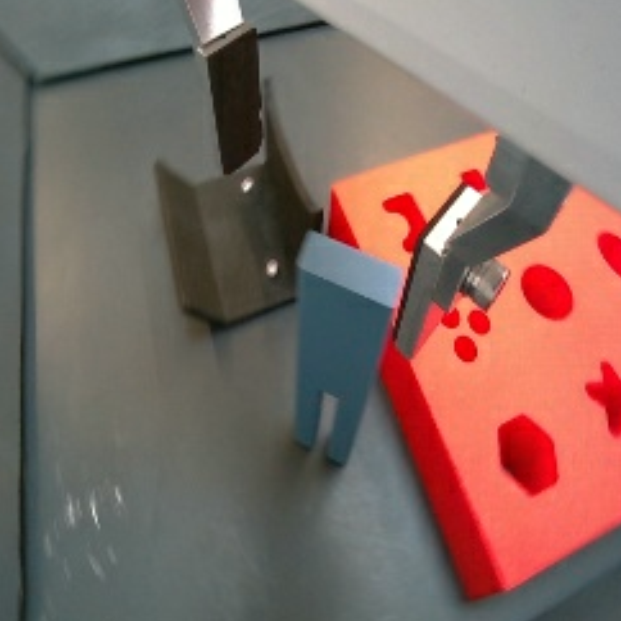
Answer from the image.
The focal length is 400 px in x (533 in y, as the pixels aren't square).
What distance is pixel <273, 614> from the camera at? 23.6 cm
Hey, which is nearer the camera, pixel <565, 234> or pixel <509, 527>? pixel <509, 527>
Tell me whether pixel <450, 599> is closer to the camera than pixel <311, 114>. yes
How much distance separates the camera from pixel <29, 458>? 26.5 cm
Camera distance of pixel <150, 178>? 37.6 cm
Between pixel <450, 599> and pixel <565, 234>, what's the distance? 21.4 cm
